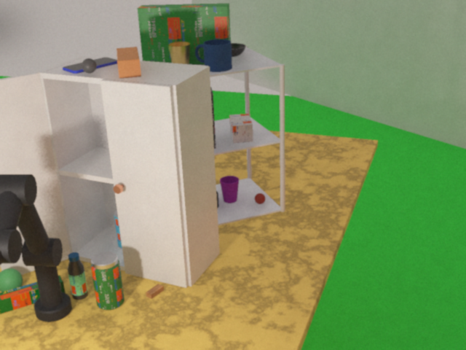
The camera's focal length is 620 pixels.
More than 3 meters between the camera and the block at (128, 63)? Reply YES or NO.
NO
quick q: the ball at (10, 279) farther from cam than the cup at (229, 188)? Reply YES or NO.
NO
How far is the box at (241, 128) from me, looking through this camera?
2.1 meters
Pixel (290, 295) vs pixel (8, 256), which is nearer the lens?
pixel (8, 256)
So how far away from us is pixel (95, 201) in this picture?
2.0 meters
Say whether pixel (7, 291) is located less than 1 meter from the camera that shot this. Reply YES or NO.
NO
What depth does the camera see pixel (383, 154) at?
4.8 meters
